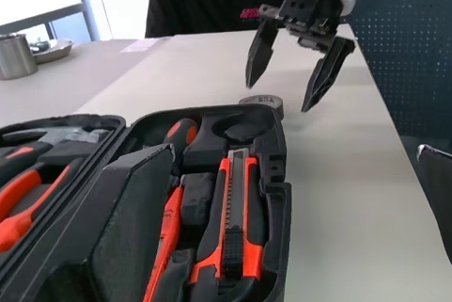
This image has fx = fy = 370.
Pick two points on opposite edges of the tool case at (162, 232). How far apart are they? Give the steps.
Real size ≈ 15.5 cm
Edge pixels: (22, 234), (290, 232)
Apparent size = sqrt((290 - 22)^2 + (234 - 232)^2) = 268 px
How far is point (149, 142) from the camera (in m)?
0.347
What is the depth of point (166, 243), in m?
0.221
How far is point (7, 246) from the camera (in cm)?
21.8
